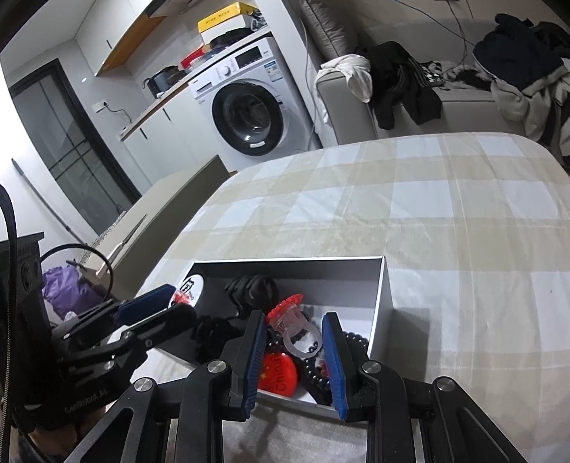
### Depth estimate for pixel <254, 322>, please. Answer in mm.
104 mm

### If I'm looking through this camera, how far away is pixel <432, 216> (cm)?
23.4 cm

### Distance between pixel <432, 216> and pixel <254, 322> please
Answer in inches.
8.8 in

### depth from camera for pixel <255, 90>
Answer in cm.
112.4 cm

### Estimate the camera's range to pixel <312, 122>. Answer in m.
1.269 m

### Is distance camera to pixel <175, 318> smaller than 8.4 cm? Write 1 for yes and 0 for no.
0

